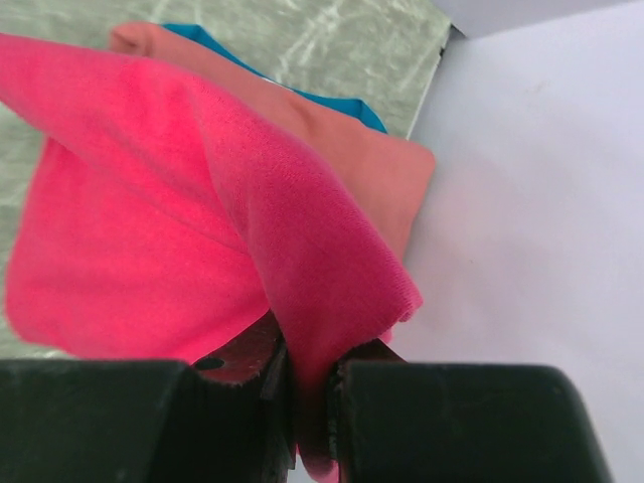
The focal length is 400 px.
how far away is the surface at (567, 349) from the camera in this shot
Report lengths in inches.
10.5
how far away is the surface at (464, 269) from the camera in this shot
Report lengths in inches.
13.9
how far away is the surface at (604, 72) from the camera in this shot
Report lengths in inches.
11.6
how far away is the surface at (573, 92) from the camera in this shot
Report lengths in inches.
12.2
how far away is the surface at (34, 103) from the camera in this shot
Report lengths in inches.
6.5
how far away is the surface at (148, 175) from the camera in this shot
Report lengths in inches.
6.7
